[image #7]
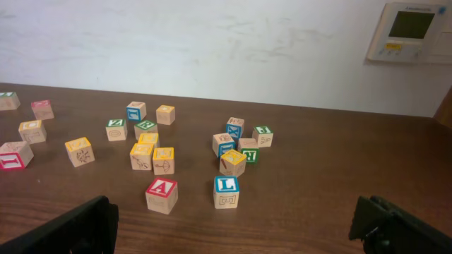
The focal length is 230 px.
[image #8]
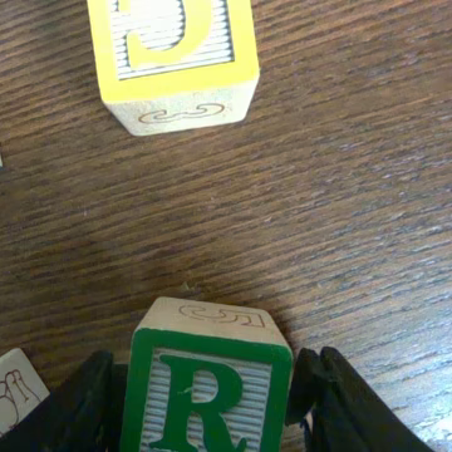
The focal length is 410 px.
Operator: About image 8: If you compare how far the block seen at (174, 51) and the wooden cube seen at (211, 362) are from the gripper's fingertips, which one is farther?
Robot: block
